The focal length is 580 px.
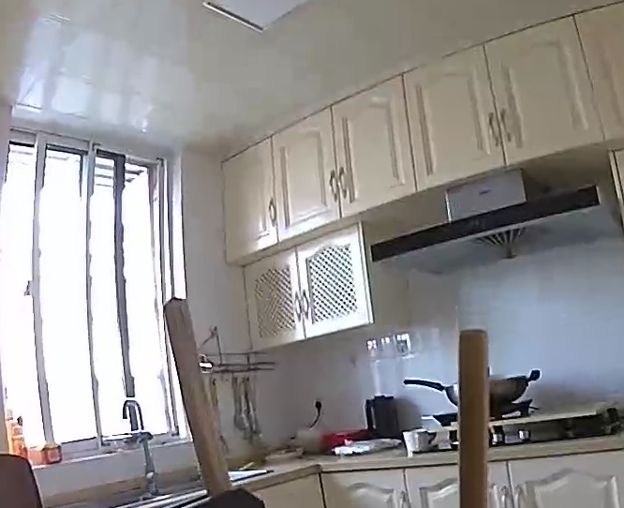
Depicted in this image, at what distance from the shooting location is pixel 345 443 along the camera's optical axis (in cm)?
241.5

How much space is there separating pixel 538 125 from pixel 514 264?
0.61 meters

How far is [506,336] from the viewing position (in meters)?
2.24

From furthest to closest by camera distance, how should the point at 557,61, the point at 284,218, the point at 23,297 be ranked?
1. the point at 284,218
2. the point at 23,297
3. the point at 557,61

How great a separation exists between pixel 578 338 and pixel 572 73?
1017 mm

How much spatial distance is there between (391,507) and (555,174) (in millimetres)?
1369

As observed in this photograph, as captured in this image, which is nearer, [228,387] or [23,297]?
[23,297]

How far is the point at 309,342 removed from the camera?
282.4 cm

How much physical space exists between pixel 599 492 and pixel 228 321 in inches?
73.50

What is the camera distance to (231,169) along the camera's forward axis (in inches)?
116.33

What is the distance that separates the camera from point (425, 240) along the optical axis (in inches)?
82.48

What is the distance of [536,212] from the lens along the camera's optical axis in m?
1.83

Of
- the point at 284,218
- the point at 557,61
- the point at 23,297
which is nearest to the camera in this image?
the point at 557,61

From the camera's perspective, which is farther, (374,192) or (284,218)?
(284,218)

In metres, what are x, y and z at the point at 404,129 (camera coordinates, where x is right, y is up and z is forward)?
(0.346, 0.504, 2.296)

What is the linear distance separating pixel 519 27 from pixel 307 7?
793mm

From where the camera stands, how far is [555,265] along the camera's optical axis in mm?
2145

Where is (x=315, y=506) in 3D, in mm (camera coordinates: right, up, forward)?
(-14, -952, 2085)

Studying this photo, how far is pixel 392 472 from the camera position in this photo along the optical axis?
6.422 feet

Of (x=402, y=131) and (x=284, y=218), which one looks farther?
(x=284, y=218)

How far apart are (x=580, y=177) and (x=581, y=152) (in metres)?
0.20

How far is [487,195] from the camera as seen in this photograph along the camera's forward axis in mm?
2060

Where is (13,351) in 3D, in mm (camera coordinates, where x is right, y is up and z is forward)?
(-1192, -292, 2056)
